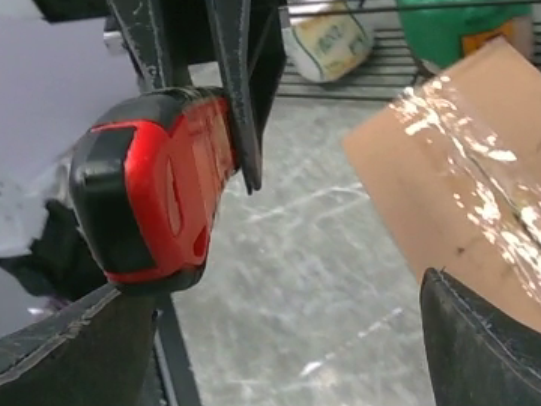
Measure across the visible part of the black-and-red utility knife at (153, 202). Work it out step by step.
Physical size ≈ 4.1 cm
Edge pixels: (149, 94), (158, 291)
Apparent size = √((158 - 149)² + (291 - 94)²) = 197 px
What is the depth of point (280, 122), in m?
0.72
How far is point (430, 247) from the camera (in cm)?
41.8
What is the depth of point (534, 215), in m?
0.39
